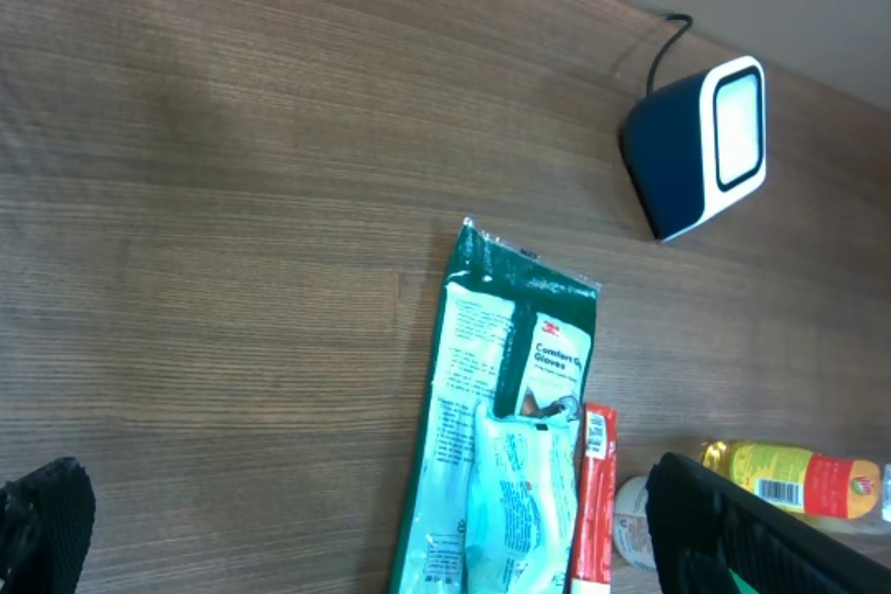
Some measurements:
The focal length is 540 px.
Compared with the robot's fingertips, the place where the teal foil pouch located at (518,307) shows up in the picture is higher.
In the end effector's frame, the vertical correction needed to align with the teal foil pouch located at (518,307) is 3.8 inches down.
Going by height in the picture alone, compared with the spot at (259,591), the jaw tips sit higher.
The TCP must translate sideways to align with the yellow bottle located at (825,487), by 12.3 inches to the right.
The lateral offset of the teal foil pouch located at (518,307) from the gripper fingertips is 4.0 inches to the right.
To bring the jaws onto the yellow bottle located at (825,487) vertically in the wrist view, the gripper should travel 8.1 inches down.
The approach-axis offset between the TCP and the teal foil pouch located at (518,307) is 10.3 inches.
